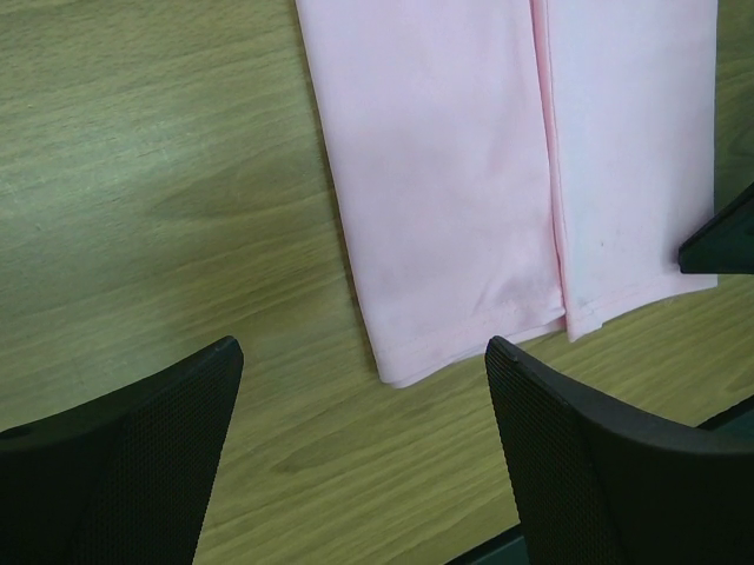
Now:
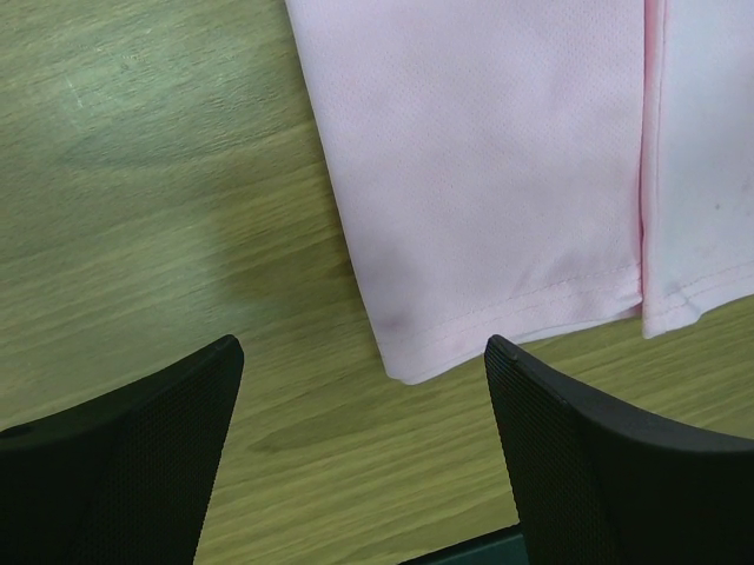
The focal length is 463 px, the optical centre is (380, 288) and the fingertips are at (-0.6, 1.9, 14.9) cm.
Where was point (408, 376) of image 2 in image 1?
[398, 379]
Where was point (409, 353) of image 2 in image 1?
[399, 360]
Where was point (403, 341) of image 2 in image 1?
[394, 350]
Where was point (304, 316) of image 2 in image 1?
[327, 340]
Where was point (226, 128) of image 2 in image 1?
[278, 191]
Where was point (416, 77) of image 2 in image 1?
[403, 151]
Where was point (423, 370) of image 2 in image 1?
[410, 374]
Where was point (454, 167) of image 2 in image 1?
[428, 213]
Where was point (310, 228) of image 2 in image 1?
[332, 268]
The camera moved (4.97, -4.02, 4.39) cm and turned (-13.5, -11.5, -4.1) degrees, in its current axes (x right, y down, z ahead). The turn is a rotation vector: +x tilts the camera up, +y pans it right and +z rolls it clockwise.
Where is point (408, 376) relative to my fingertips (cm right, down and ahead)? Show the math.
Match in image 1: (398, 379)
Lens distortion: small
Corrected for the turn = (398, 379) rotated by (13.5, 11.5, 4.1) degrees = (489, 274)
Shift in y = 274 - 376 = -102 px
Pixels from centre = 274 - 288 = -14 px
Depth = (focal length * move down - pixels from centre * move ahead) / shift = (463 * (-4.02) - (-14) * 4.39) / (-102) = (-1861.26 - (-61.46)) / (-102) = -1799.8 / (-102) = 17.6 cm
Right of the camera = (x - centre x) * depth / focal length = (408 - 380) * 17.6 / 463 = 1.1 cm
Down from the camera = (y - centre y) * depth / focal length = (376 - 288) * 17.6 / 463 = 3.3 cm
From the fingertips = (right, down, depth) - fingertips = (1.1, 3.3, 17.6) - (-0.6, 1.9, 14.9) = (1.7, 1.4, 2.7) cm
Between the fingers? no
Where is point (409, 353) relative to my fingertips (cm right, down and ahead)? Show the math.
Match in image 1: (399, 360)
Lens distortion: small
Corrected for the turn = (399, 360) rotated by (13.5, 11.5, 4.1) degrees = (492, 255)
Shift in y = 255 - 353 = -98 px
Pixels from centre = 255 - 288 = -33 px
Depth = (focal length * move down - pixels from centre * move ahead) / shift = (463 * (-4.02) - (-33) * 4.39) / (-98) = (-1861.26 - (-144.87)) / (-98) = -1716.39 / (-98) = 17.5 cm
Right of the camera = (x - centre x) * depth / focal length = (409 - 380) * 17.5 / 463 = 1.1 cm
Down from the camera = (y - centre y) * depth / focal length = (353 - 288) * 17.5 / 463 = 2.5 cm
From the fingertips = (right, down, depth) - fingertips = (1.1, 2.5, 17.5) - (-0.6, 1.9, 14.9) = (1.7, 0.6, 2.6) cm
Between the fingers? no
